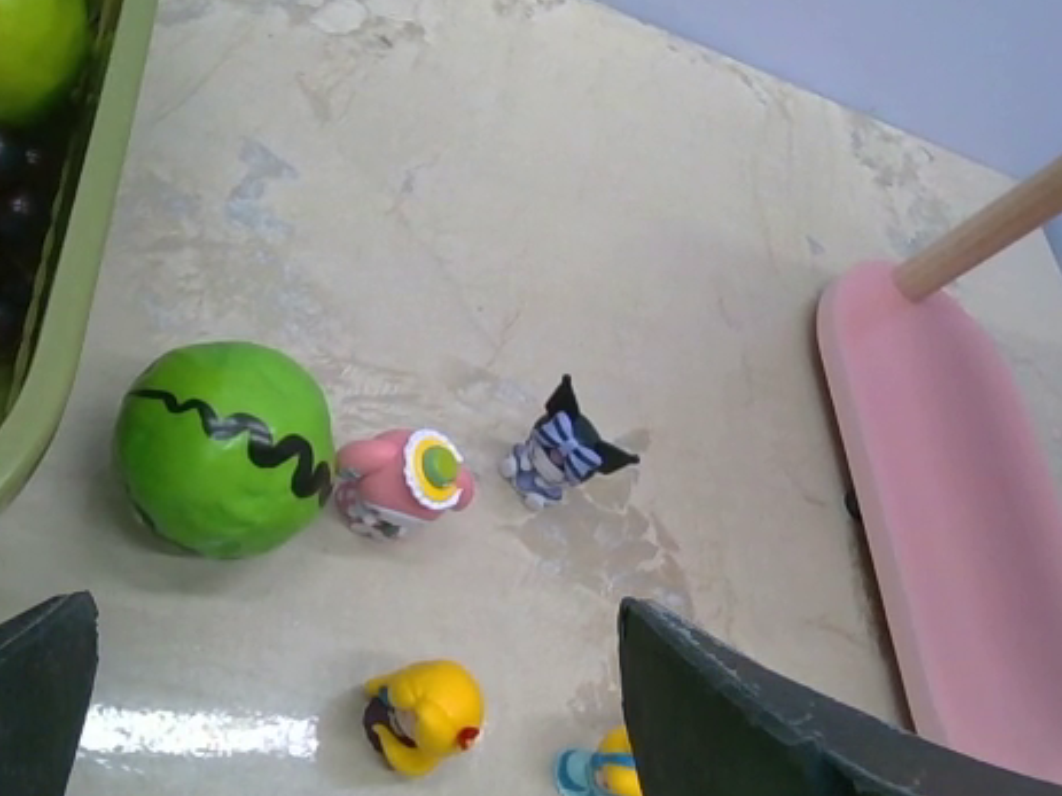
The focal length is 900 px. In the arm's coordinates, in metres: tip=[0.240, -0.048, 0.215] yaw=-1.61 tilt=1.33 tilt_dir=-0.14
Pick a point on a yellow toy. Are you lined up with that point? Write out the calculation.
Yellow toy: at (425, 709)
Where the gripper would land, going straight down: (143, 776)
Offset right in the image ~ 0.086 m
Offset up in the image ~ 0.020 m
Image right, in the arm's axes = (cos(yaw), sin(yaw)) = (cos(-1.61), sin(-1.61)) = (-0.039, -0.999)
Image up, in the arm's axes = (-sin(yaw), cos(yaw)) = (0.999, -0.039)
Move = offset right * image right + offset up * image up = 0.086 * (-0.039, -0.999) + 0.020 * (0.999, -0.039) = (0.017, -0.087) m
New position = tip + move = (0.240, -0.048) + (0.017, -0.087) = (0.257, -0.135) m
Distance to move = sqrt(0.017**2 + (-0.087)**2) = 0.089 m
Lined up (within 0.02 m)? 0.089 >= 0.02, so no
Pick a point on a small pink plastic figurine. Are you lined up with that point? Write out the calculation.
Small pink plastic figurine: at (400, 480)
Where the gripper would land, going straight down: (143, 776)
Offset right in the image ~ 0.077 m
Offset up in the image ~ 0.108 m
Image right, in the arm's axes = (cos(yaw), sin(yaw)) = (cos(-1.61), sin(-1.61)) = (-0.039, -0.999)
Image up, in the arm's axes = (-sin(yaw), cos(yaw)) = (0.999, -0.039)
Move = offset right * image right + offset up * image up = 0.077 * (-0.039, -0.999) + 0.108 * (0.999, -0.039) = (0.105, -0.081) m
New position = tip + move = (0.240, -0.048) + (0.105, -0.081) = (0.345, -0.129) m
Distance to move = sqrt(0.105**2 + (-0.081)**2) = 0.133 m
Lined up (within 0.02 m)? 0.133 >= 0.02, so no
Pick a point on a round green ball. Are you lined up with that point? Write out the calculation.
Round green ball: at (221, 436)
Where the gripper would land, going straight down: (143, 776)
Offset right in the image ~ 0.000 m
Offset up in the image ~ 0.098 m
Image right, in the arm's axes = (cos(yaw), sin(yaw)) = (cos(-1.61), sin(-1.61)) = (-0.039, -0.999)
Image up, in the arm's axes = (-sin(yaw), cos(yaw)) = (0.999, -0.039)
Move = offset right * image right + offset up * image up = 0.000 * (-0.039, -0.999) + 0.098 * (0.999, -0.039) = (0.098, -0.004) m
New position = tip + move = (0.240, -0.048) + (0.098, -0.004) = (0.338, -0.052) m
Distance to move = sqrt(0.098**2 + (-0.004)**2) = 0.098 m
Lined up (within 0.02 m)? 0.098 >= 0.02, so no
